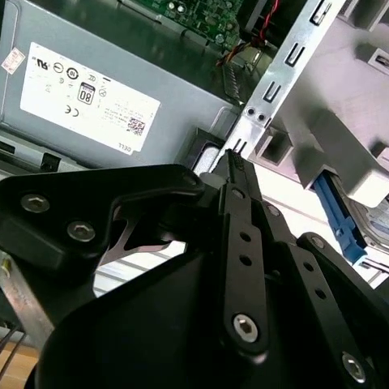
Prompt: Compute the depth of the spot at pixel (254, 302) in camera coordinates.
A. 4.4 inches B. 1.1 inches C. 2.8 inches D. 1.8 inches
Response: C. 2.8 inches

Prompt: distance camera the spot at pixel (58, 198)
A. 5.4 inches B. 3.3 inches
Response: B. 3.3 inches

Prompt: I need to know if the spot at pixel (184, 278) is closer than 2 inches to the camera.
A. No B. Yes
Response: A. No

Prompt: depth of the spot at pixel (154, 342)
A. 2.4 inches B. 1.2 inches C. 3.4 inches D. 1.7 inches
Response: A. 2.4 inches

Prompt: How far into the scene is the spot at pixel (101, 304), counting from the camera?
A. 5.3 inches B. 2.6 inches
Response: B. 2.6 inches

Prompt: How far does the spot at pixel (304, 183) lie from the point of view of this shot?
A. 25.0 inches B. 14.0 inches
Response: B. 14.0 inches

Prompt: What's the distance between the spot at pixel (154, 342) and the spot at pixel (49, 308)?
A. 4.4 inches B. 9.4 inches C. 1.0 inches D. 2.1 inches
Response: C. 1.0 inches

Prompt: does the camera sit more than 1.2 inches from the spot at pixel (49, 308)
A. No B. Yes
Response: B. Yes

